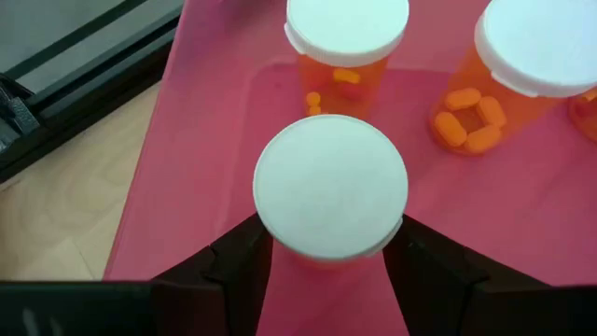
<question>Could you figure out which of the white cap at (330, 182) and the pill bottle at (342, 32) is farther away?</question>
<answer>the pill bottle</answer>
